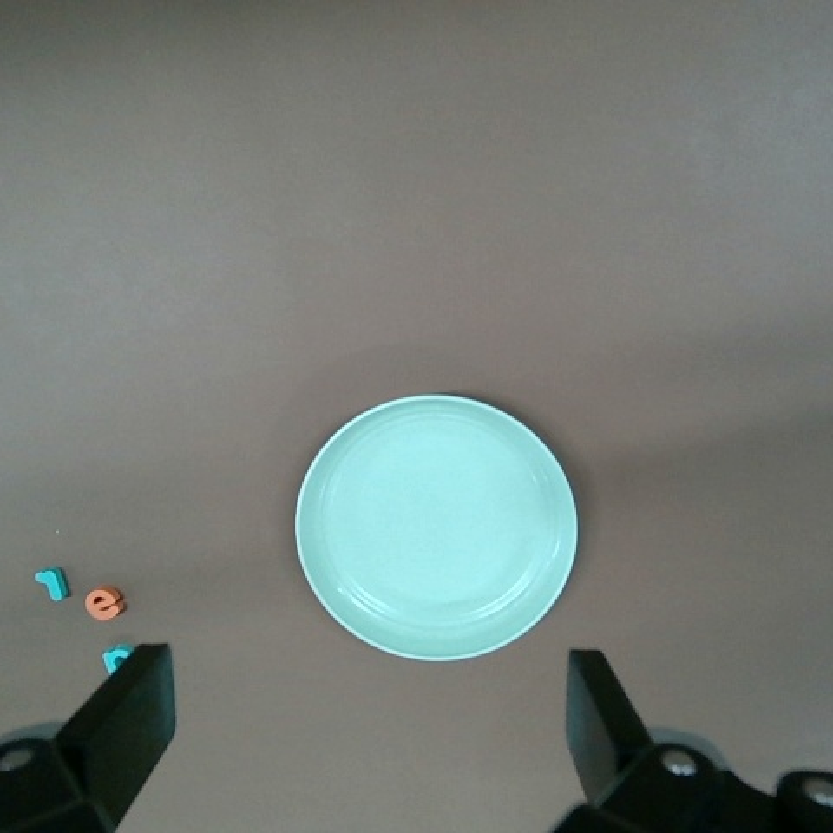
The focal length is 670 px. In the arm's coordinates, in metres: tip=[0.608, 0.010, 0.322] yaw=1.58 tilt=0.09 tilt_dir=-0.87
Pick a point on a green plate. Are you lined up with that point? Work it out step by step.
Green plate: pixel (438, 524)
Going straight down, the gripper lands at: (431, 426)
Error right in the picture ≈ 0.004 m
Error up in the picture ≈ -0.074 m
Picture right, in the arm's axes = (cos(yaw), sin(yaw)) = (cos(1.58), sin(1.58)) = (-0.009, 1.000)
Picture up, in the arm's axes = (-sin(yaw), cos(yaw)) = (-1.000, -0.009)
Move = error right * picture right + error up * picture up = 0.004 * (-0.009, 1.000) + (-0.074) * (-1.000, -0.009) = (0.074, 0.005) m
Target = tip + move = (0.608, 0.010) + (0.074, 0.005) = (0.682, 0.015) m
Length of the move = sqrt(0.074^2 + 0.005^2) = 0.074 m
Lined up (within 0.02 m)? 0.074 >= 0.02, so no
